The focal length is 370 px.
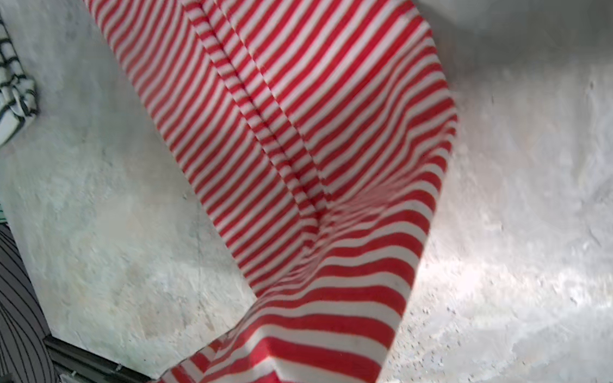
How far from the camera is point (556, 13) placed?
14.7cm

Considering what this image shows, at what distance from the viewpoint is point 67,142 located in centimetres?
40.1

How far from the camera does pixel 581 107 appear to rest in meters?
0.15

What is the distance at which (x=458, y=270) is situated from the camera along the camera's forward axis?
194mm

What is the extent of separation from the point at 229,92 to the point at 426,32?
0.12 m

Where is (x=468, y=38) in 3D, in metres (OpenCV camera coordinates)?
(0.073, -0.064, 0.166)

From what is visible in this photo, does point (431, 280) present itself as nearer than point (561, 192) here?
No

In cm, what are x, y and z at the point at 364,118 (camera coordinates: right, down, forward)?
(3.1, -3.5, 19.4)

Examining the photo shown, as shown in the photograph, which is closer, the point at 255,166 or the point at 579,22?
the point at 579,22

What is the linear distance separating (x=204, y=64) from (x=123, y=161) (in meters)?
0.15

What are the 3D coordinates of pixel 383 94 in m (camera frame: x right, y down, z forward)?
(0.039, -0.045, 0.186)

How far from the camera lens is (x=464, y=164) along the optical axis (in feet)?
0.59

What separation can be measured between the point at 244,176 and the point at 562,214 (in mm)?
184

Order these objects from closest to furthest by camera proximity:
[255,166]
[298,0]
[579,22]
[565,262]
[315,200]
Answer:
[579,22], [565,262], [298,0], [315,200], [255,166]

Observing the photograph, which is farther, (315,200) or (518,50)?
(315,200)

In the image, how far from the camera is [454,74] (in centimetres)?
17.3

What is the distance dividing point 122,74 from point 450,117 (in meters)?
0.27

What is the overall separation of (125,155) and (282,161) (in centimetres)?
19.0

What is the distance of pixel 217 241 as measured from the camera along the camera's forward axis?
0.30m

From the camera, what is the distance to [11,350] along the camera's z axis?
1.999 feet

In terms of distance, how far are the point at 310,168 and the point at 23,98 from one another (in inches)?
13.86

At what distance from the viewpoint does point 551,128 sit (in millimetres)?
157

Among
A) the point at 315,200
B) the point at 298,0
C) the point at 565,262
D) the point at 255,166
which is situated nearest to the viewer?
the point at 565,262
